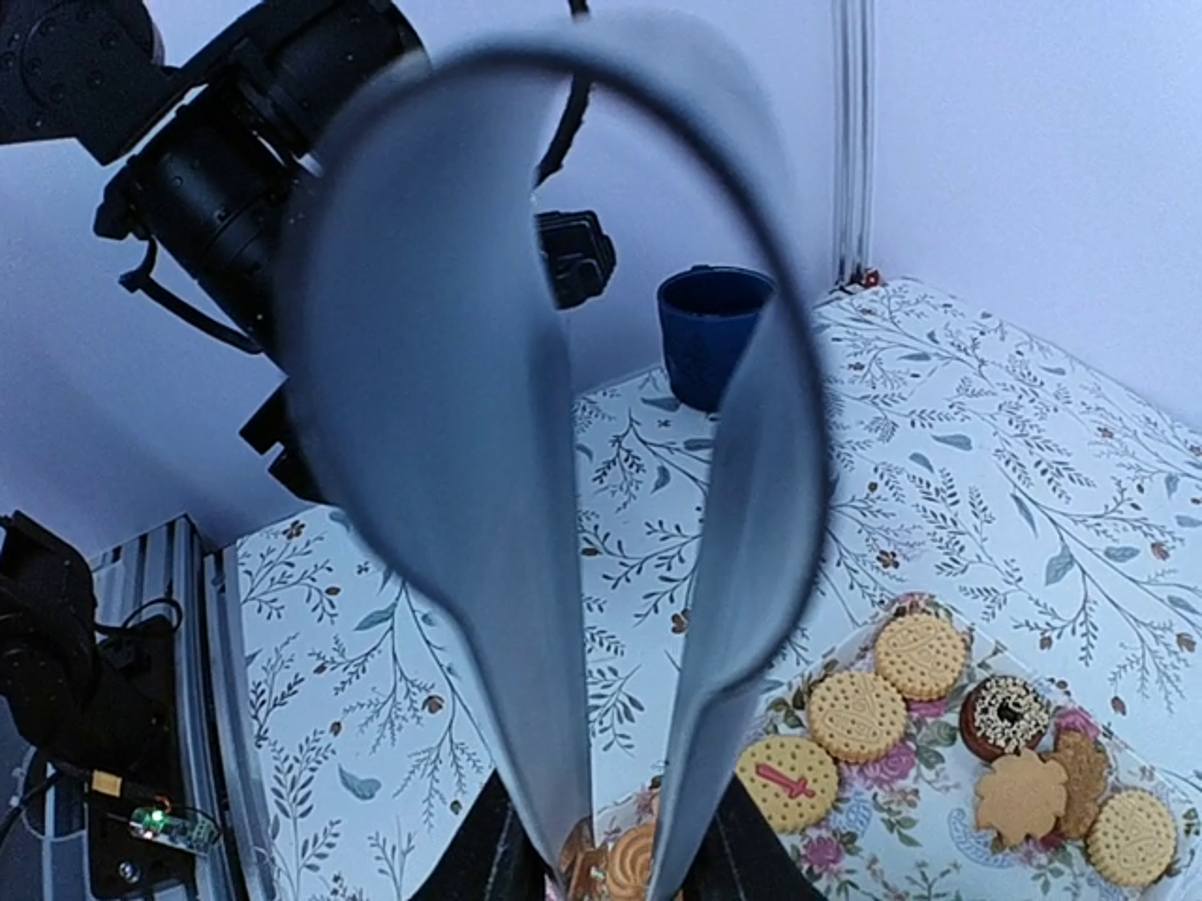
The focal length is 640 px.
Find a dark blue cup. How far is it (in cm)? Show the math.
Location: (703, 295)
Opposite edges: (670, 384), (727, 267)
Size in the image = √((727 − 670)² + (384 − 267)²) = 130 px
Real size ≈ 10.4 cm
Depth = focal length × real size / size in the image = 640 × 10.4 / 130 = 51.2 cm
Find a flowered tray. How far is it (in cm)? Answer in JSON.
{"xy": [898, 836], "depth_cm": 22.0}
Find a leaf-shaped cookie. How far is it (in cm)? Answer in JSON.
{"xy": [1024, 796], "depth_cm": 20.5}
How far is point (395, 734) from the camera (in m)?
0.30
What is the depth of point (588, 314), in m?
0.57
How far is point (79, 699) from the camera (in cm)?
22.7
